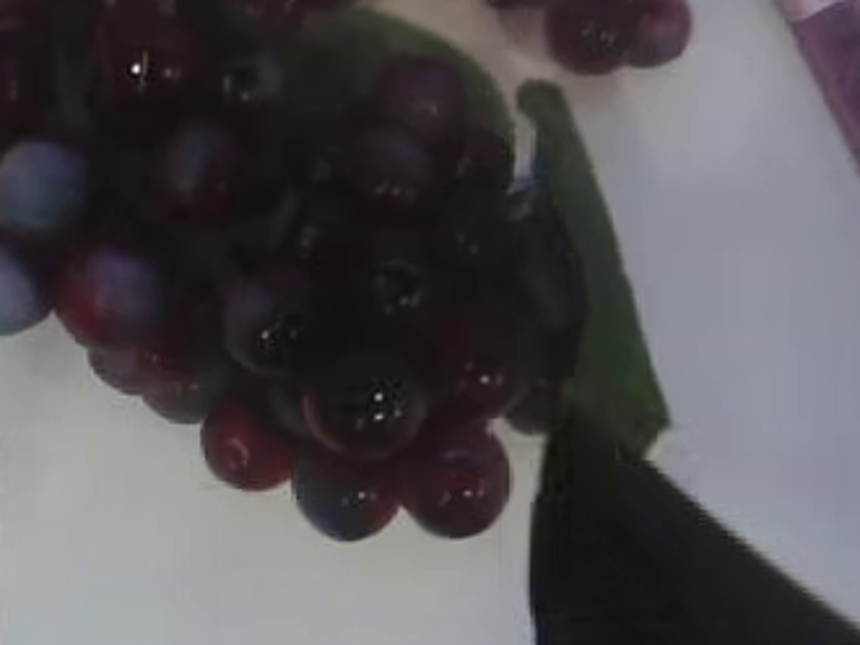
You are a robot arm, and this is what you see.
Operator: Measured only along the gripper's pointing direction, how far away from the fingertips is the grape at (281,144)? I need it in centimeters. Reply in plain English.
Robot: The axial distance from the jaws to the grape at (281,144) is 11 centimeters.
